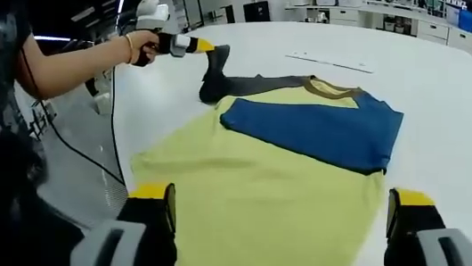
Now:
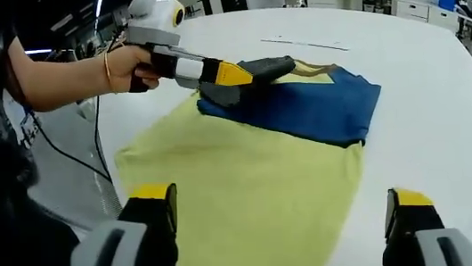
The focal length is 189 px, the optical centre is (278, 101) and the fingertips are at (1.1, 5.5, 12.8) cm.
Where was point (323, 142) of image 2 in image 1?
[345, 168]
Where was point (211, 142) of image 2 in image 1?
[232, 157]
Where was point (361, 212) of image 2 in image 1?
[376, 240]
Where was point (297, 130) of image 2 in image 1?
[320, 154]
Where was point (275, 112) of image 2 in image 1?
[298, 134]
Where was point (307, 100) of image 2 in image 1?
[331, 124]
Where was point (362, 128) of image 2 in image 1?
[384, 157]
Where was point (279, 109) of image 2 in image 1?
[302, 130]
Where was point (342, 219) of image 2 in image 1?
[358, 245]
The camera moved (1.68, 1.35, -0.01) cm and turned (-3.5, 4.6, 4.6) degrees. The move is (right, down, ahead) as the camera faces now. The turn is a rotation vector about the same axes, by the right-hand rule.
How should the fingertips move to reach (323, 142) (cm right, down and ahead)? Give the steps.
In image 1: (345, 168)
Lens distortion: small
With the camera's turn undone = (345, 168) rotated by (3.5, -4.6, -4.6) degrees = (332, 149)
Disparity in x = 332 − 323 = 9 px, too small to triangulate
Depth ≈ 23.8 cm
Right of the camera ≈ 6.0 cm
Down from the camera ≈ 5.4 cm
Offset = (right, down, depth) − fingertips = (6.0, 5.4, 23.8) − (1.1, 5.5, 12.8) = (4.9, -0.1, 11.0) cm
Between the fingers? no
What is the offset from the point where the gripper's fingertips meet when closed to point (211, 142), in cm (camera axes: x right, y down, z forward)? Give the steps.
In image 1: (232, 157)
Lens distortion: too large to triangulate
Depth ≈ 26.3 cm
Right of the camera ≈ -9.9 cm
Down from the camera ≈ 6.1 cm
Offset = (right, down, depth) − fingertips = (-9.9, 6.1, 26.3) − (1.1, 5.5, 12.8) = (-11.0, 0.6, 13.5) cm
Between the fingers? no
